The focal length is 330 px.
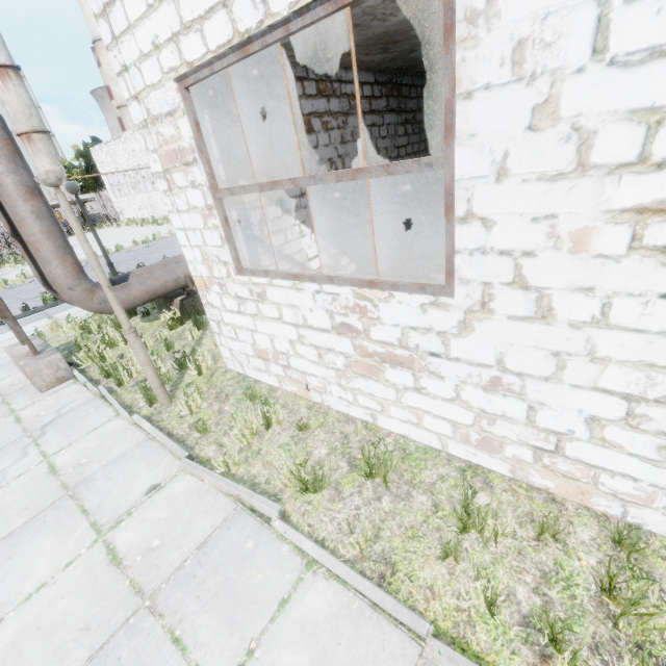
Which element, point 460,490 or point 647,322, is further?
point 460,490

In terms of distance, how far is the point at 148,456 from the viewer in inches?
167

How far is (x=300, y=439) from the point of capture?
408cm

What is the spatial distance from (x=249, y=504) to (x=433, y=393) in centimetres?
216

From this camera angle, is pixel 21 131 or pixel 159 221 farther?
pixel 21 131

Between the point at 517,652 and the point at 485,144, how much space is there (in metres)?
3.24

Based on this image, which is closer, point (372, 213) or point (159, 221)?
point (372, 213)

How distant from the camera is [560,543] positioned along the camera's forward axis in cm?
263

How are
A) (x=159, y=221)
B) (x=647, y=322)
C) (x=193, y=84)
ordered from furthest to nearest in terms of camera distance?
1. (x=159, y=221)
2. (x=193, y=84)
3. (x=647, y=322)

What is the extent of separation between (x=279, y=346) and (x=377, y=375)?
1.54m

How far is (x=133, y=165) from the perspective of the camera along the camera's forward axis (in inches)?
1303

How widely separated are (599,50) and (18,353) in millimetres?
9091

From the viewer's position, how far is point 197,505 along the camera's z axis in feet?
11.5

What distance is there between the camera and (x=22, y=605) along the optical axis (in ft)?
9.51

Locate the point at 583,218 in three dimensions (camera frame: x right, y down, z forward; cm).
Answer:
(147, -68, 196)

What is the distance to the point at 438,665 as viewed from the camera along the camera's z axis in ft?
7.00

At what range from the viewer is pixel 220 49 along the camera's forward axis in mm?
2916

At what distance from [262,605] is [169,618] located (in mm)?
754

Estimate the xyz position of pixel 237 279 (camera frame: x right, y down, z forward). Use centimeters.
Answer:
(-126, -71, 441)

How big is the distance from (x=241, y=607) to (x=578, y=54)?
4.15 metres

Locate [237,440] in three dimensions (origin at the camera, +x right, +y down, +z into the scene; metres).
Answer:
(-1.16, 1.31, 4.05)

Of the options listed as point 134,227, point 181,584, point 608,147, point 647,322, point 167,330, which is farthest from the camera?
point 134,227

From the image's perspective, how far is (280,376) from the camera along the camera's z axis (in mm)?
4914
